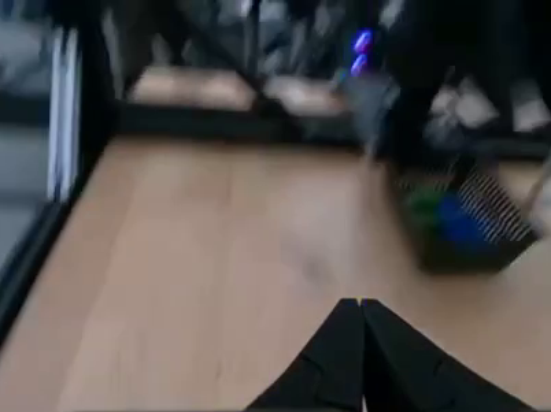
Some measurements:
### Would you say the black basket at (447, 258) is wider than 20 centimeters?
no

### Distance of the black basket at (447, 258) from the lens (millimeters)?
Somewhere near 389 millimeters.

